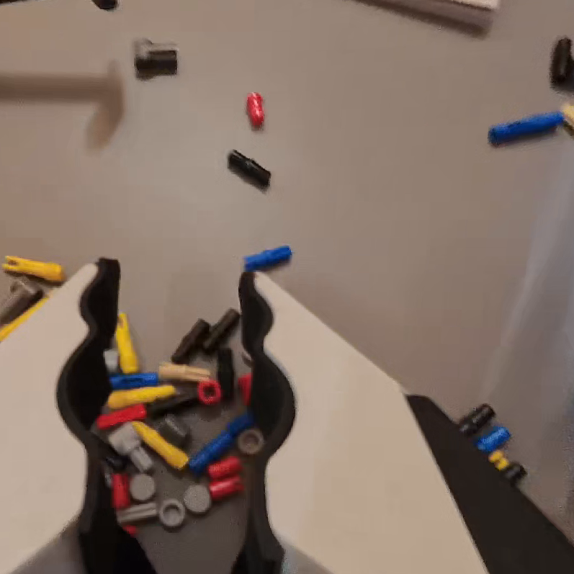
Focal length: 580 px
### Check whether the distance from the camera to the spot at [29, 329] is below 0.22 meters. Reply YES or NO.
YES

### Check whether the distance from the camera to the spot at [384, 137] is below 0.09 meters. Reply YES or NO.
NO

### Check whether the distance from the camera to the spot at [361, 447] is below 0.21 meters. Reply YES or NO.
YES

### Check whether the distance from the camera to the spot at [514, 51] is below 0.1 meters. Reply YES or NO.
NO

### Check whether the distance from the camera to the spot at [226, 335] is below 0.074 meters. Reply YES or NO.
NO

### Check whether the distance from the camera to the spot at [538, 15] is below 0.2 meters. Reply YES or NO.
NO

